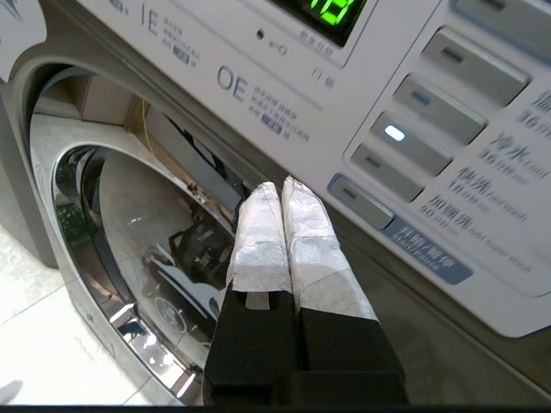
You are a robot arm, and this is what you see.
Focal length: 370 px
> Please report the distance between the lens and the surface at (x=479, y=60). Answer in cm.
I'd estimate 10.1 cm.
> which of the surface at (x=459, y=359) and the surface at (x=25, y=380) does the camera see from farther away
That would be the surface at (x=25, y=380).
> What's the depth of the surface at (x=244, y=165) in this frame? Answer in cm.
The surface at (x=244, y=165) sits about 18.3 cm away.
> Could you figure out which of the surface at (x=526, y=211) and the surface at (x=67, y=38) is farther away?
The surface at (x=67, y=38) is further.
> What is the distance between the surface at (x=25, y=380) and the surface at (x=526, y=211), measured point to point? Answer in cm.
Around 99.3 cm, point to point.
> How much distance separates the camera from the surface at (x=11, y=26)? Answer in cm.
27.0 cm.
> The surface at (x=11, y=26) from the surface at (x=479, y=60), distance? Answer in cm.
Roughly 32.4 cm in a straight line.
